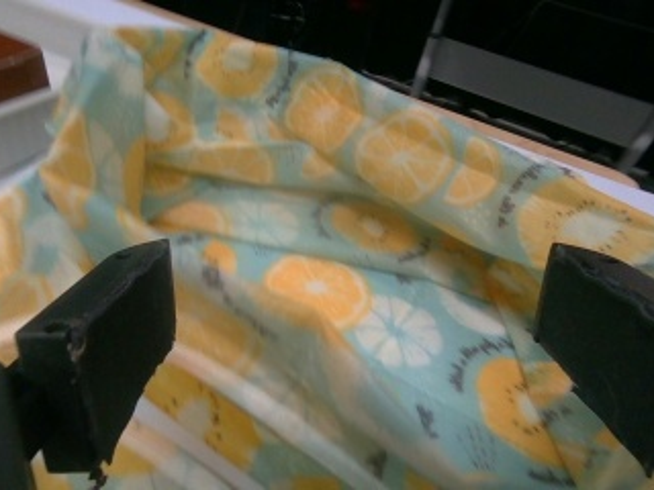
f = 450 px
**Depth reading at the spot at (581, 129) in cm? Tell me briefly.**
163.9 cm, roughly.

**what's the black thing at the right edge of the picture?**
a gripper finger

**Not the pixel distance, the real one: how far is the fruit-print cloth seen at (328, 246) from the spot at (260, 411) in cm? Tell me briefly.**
roughly 10.8 cm

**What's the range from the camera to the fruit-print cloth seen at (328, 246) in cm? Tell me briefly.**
Approximately 23.4 cm.

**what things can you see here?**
there's a crumpled cloth with a citrus pattern, two black gripper fingers, a reddish-brown object in the corner and some dark stuff in the background.

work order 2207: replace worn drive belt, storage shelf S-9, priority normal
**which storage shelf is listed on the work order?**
the work order lists shelf S-9.

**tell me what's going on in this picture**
a gripper with two dark fingers is held over a rumpled piece of patterned fabric on a pale surface.

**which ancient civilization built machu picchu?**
the inca

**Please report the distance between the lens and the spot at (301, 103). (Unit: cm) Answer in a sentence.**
Its depth is about 25.5 cm.

